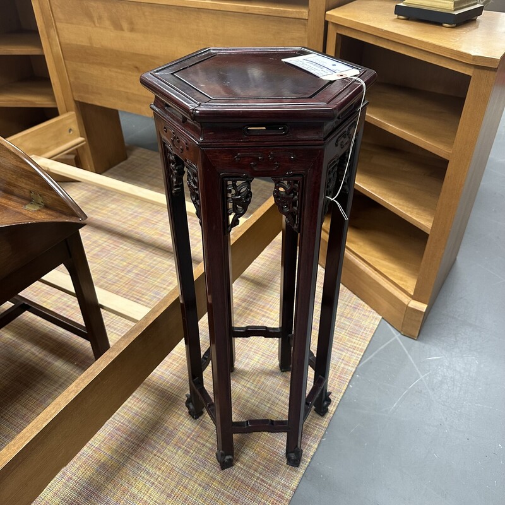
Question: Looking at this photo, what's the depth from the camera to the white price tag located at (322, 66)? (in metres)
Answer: About 1.24 m.

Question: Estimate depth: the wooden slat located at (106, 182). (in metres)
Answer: About 2.18 m.

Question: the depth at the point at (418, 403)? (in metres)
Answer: About 1.69 m.

